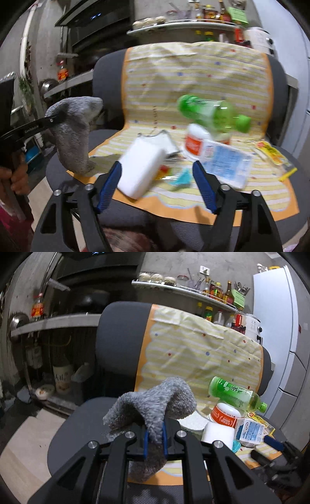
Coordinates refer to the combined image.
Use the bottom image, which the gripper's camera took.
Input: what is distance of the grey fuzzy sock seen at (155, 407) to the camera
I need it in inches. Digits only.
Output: 3.7
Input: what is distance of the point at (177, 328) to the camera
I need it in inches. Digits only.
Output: 15.2
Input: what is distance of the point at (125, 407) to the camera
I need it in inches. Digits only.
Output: 4.2
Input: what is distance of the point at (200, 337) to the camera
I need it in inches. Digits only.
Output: 15.3
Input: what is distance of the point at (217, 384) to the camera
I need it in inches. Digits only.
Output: 13.3
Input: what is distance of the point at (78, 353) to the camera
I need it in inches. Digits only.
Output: 32.8
